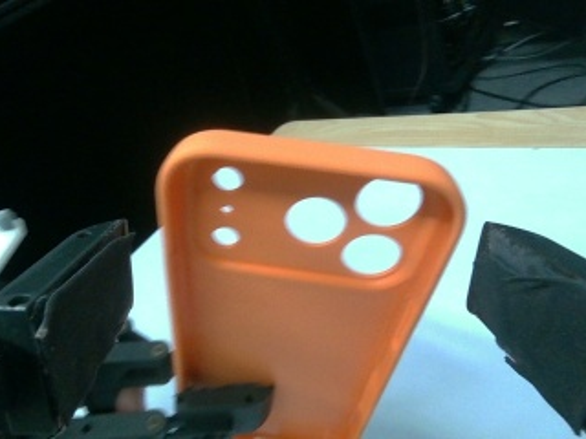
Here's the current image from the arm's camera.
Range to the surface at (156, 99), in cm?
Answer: Approx. 118.6 centimetres.
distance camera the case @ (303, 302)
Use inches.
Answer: Approx. 5.0 inches.
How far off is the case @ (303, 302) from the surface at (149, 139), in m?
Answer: Approx. 1.177 metres.
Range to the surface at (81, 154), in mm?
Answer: Approx. 1025 millimetres.
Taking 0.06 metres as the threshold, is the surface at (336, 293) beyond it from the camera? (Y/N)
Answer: Y.
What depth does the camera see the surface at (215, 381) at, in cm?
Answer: Approx. 15.8 centimetres.
